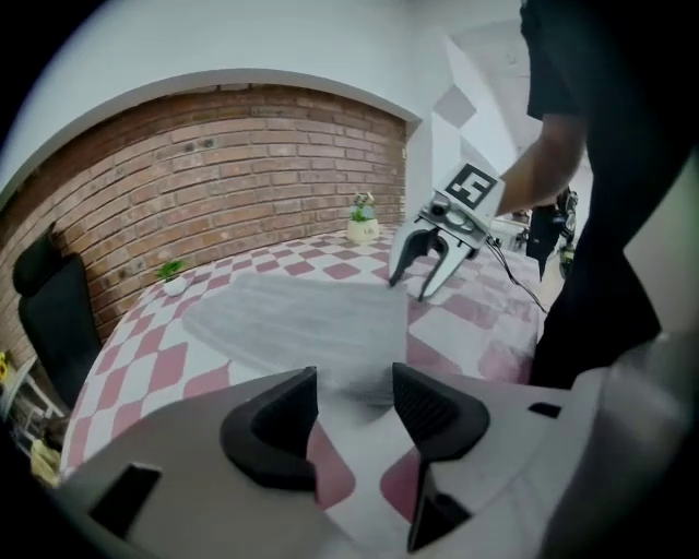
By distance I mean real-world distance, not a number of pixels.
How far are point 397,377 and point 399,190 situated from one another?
113.1cm

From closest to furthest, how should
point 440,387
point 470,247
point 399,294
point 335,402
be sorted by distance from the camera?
point 440,387 → point 335,402 → point 470,247 → point 399,294

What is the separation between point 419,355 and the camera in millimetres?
167

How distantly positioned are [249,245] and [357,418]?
0.702 metres

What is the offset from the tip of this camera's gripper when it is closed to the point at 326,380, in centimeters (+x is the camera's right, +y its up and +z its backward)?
(-3.5, -4.4, -3.8)

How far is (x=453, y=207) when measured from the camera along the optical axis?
189mm

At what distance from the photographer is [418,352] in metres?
0.171

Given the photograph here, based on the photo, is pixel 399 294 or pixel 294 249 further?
pixel 294 249

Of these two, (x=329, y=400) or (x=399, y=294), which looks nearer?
(x=329, y=400)

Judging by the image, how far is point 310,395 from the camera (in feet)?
0.311

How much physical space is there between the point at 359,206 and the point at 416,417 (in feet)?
1.968

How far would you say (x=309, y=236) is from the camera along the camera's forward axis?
75.1cm

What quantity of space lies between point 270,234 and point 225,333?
1.771 feet

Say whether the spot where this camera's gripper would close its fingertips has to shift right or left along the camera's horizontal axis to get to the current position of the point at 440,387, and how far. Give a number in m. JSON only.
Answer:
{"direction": "right", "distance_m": 0.036}

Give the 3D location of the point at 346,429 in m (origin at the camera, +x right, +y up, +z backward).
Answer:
(-0.005, -0.119, -0.107)

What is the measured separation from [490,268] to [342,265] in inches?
15.42

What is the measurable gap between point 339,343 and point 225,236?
2.099 ft

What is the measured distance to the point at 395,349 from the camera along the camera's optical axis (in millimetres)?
177

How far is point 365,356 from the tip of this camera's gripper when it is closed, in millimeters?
69

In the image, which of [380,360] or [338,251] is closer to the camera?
[380,360]

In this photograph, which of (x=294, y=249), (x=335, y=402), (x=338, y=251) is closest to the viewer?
(x=335, y=402)

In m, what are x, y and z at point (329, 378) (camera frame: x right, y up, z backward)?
(-0.024, -0.096, -0.151)

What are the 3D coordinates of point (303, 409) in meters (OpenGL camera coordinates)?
(-0.031, -0.079, -0.085)

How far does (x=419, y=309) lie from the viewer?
23.8 centimetres

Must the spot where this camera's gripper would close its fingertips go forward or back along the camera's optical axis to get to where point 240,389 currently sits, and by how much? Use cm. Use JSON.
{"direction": "back", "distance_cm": 4.3}

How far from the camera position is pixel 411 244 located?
0.772ft

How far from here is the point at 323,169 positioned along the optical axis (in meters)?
0.664
